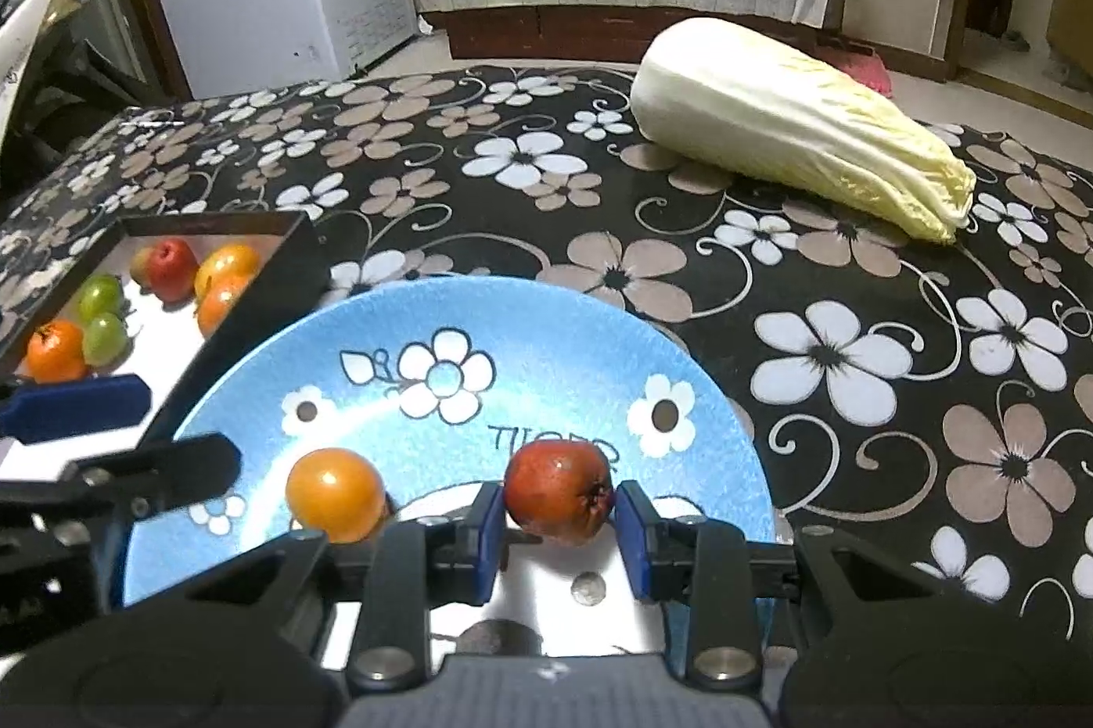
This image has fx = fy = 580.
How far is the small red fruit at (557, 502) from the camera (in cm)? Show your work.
Real size ~ 2.5 cm
Opposite edges: (555, 539), (561, 439)
Size in the image = sqrt((561 - 555)**2 + (539 - 439)**2) = 100 px
Depth = focal length * real size / size in the image = 580 * 2.5 / 100 = 14.5 cm
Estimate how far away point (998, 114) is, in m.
1.43
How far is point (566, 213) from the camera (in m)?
0.31
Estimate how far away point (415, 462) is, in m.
0.20
